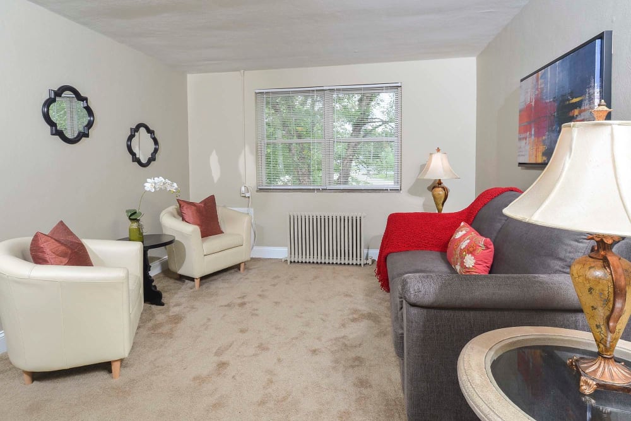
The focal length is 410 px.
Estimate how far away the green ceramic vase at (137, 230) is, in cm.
341.2
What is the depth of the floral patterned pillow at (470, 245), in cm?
240.8
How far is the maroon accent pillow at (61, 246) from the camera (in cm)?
226.0
